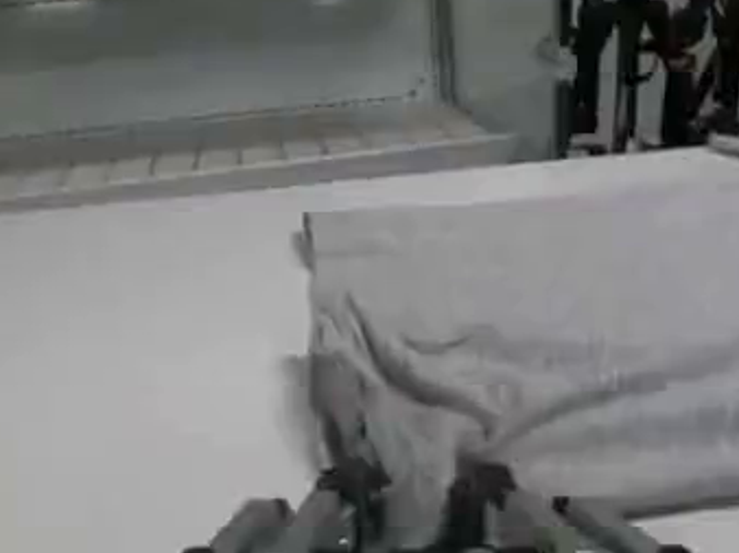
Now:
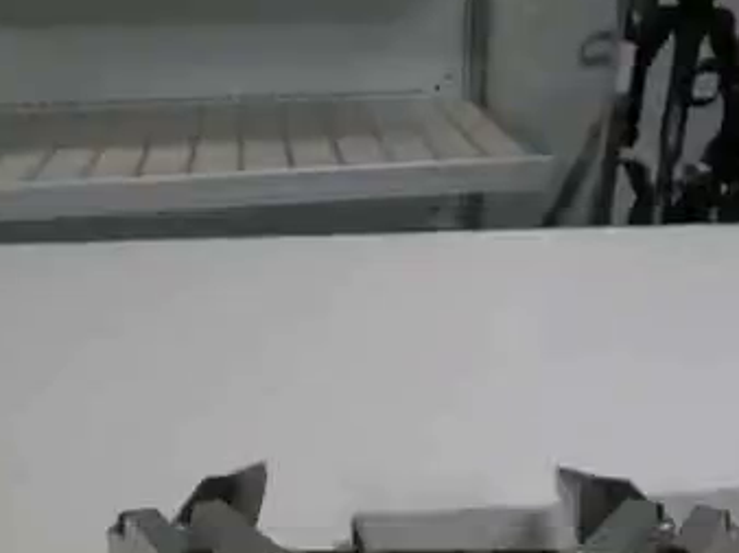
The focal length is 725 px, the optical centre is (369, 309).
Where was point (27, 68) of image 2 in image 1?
[42, 101]
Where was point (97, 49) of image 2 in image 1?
[104, 79]
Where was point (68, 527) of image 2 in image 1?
[138, 342]
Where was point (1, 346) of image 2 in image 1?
[65, 263]
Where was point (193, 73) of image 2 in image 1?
[191, 95]
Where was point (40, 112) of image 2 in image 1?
[56, 139]
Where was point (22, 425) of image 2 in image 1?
[93, 299]
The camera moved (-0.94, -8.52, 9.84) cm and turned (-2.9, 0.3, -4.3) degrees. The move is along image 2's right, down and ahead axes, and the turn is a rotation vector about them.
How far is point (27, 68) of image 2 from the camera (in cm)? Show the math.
In image 1: (42, 101)
Lens distortion: small
Corrected for the turn = (42, 101) rotated by (2.9, -0.3, 4.3) degrees = (50, 35)
Parallax in y = 35 - 68 = -33 px
Pixels from centre = 35 - 309 = -274 px
Depth = (focal length * move down - pixels from centre * move ahead) / parallax = (725 * (-8.52) - (-274) * 9.84) / (-33) = (-6177 - (-2696.16)) / (-33) = -3480.84 / (-33) = 105.5 cm
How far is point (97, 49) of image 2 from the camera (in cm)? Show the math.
In image 1: (104, 79)
Lens distortion: small
Corrected for the turn = (104, 79) rotated by (2.9, -0.3, 4.3) degrees = (115, 18)
Parallax in y = 18 - 49 = -31 px
Pixels from centre = 18 - 309 = -291 px
Depth = (focal length * move down - pixels from centre * move ahead) / parallax = (725 * (-8.52) - (-291) * 9.84) / (-31) = (-6177 - (-2863.44)) / (-31) = -3313.56 / (-31) = 106.9 cm
